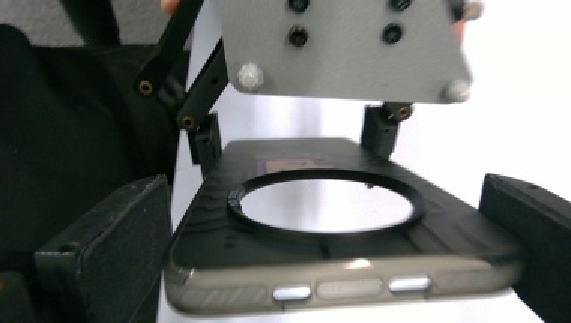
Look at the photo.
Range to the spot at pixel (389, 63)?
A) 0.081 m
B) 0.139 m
A
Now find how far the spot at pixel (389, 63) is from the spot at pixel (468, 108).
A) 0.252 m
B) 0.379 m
A
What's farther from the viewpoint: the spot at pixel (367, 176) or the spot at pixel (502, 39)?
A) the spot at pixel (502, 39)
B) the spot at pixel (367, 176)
A
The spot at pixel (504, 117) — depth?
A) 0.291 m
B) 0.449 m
A
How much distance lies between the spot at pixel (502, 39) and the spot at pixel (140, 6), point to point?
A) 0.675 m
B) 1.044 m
B
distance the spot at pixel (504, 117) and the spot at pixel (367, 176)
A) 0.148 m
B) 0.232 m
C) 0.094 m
B
